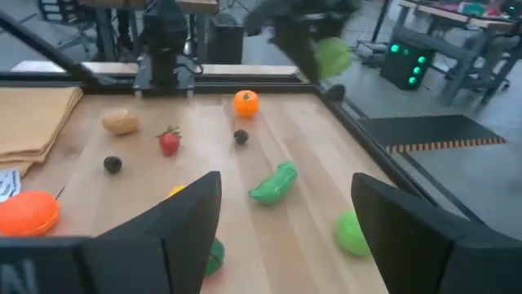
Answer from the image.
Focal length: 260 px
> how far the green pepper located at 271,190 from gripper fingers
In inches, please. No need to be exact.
10 inches
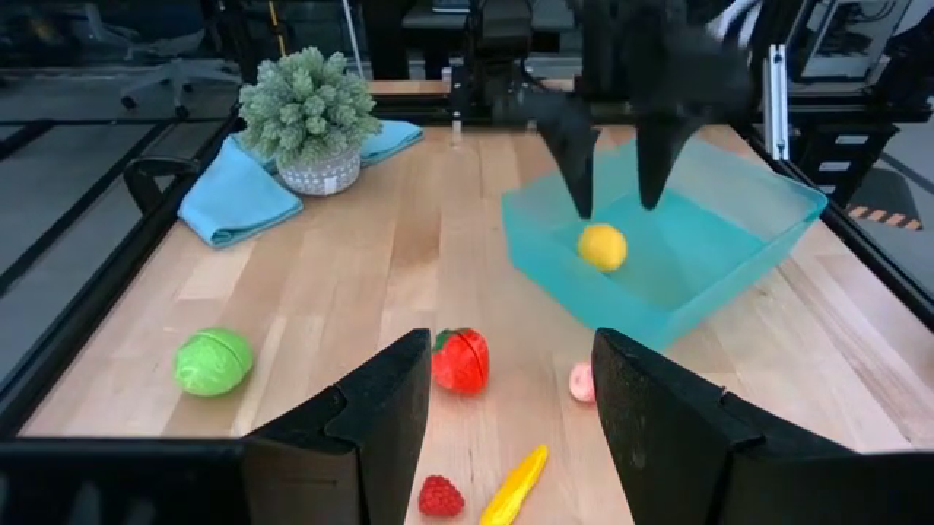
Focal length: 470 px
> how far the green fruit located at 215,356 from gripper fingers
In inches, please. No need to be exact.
12 inches
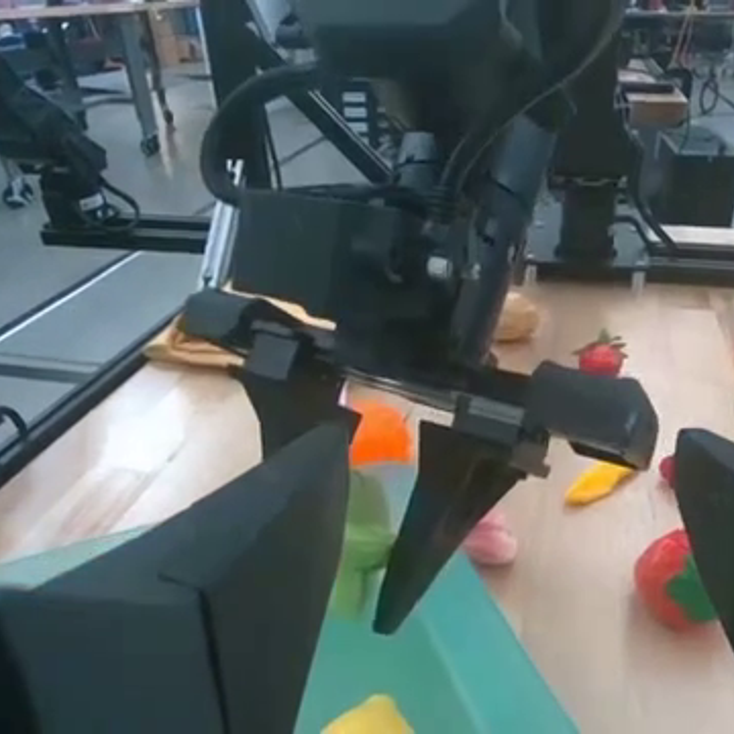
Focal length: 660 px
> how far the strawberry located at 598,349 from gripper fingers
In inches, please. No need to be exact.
16 inches
